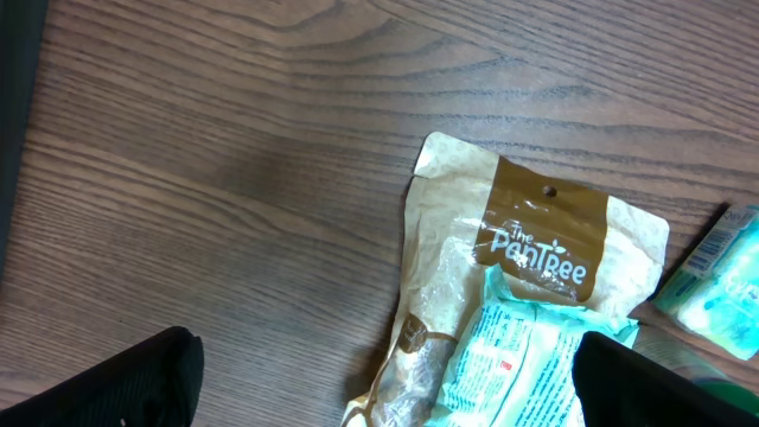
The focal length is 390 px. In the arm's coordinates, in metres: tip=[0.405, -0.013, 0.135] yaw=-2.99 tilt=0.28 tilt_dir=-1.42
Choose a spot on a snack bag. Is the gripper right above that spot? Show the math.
Snack bag: pixel (575, 244)
Going straight down, the gripper lands at: (379, 230)
Gap right in the picture ~ 0.107 m
Gap up in the picture ~ -0.001 m
Picture right, in the arm's axes = (cos(yaw), sin(yaw)) = (cos(-2.99), sin(-2.99)) = (-0.989, -0.151)
Picture up, in the arm's axes = (-sin(yaw), cos(yaw)) = (0.151, -0.989)
Move = gap right * picture right + gap up * picture up = 0.107 * (-0.989, -0.151) + (-0.001) * (0.151, -0.989) = (-0.106, -0.015) m
New position = tip + move = (0.405, -0.013) + (-0.106, -0.015) = (0.299, -0.028) m
Length of the move = sqrt((-0.106)**2 + (-0.015)**2) = 0.107 m
Lined up (within 0.02 m)? 0.107 >= 0.02, so no
